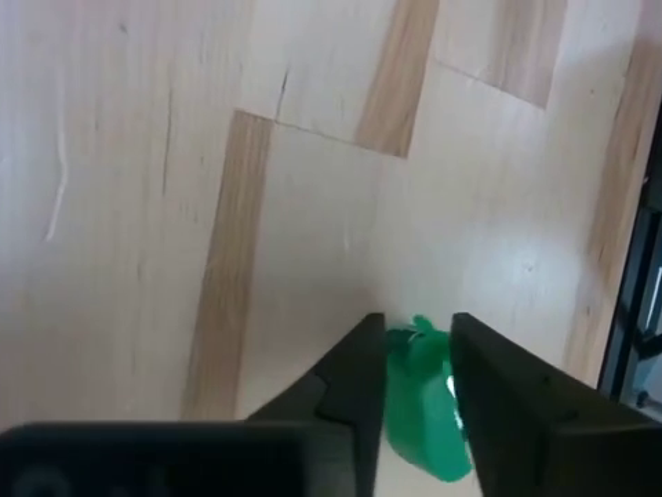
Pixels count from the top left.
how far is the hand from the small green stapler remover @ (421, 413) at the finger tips The small green stapler remover @ (421, 413) is located 1.9 cm from the end effector's fingertips.
